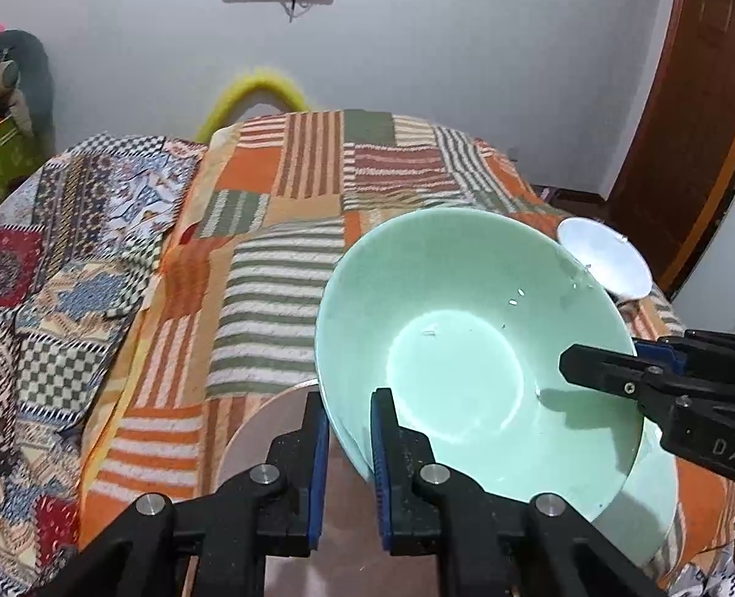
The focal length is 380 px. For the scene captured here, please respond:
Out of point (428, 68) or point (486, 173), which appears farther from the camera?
point (428, 68)

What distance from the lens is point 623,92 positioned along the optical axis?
1603mm

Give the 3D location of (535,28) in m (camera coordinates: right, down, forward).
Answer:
(0.794, -1.256, 1.291)

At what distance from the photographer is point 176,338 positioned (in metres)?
0.355

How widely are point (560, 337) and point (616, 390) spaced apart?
0.165 feet

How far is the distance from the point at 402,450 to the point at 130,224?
0.694m

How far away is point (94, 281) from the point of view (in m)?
0.523

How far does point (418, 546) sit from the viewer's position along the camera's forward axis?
0.065m

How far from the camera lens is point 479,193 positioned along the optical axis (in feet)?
1.988

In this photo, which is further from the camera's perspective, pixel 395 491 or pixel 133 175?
pixel 133 175

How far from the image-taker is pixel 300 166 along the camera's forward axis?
683 millimetres

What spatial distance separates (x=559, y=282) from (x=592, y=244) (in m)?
0.347

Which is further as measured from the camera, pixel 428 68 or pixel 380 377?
pixel 428 68

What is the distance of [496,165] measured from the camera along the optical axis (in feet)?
2.414

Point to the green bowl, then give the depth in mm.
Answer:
(466, 366), 178 mm

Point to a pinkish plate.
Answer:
(350,583)

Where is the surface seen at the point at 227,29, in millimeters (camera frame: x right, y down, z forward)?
(-511, -1007, 1070)

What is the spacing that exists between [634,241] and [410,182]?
1970mm

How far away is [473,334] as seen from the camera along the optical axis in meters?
0.187
